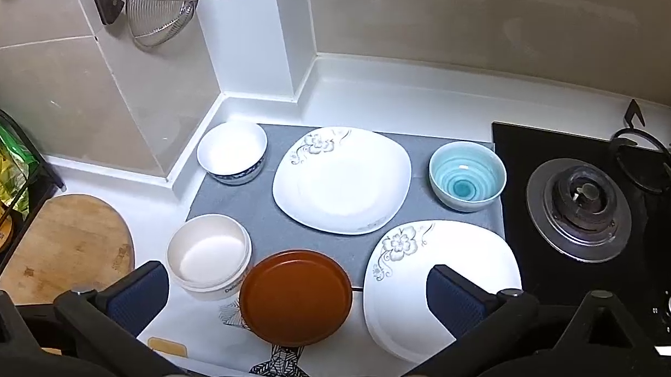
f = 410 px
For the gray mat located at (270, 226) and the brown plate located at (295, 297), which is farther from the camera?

That's the gray mat.

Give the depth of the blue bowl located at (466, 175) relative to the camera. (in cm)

Depth: 61.8cm.

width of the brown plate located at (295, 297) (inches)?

Looks like 5.9in.

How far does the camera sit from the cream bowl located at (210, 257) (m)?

I'd estimate 0.583m.

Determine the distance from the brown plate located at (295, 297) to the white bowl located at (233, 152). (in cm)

approx 26.1cm

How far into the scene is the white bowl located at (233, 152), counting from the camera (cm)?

Estimated at 66.2cm.

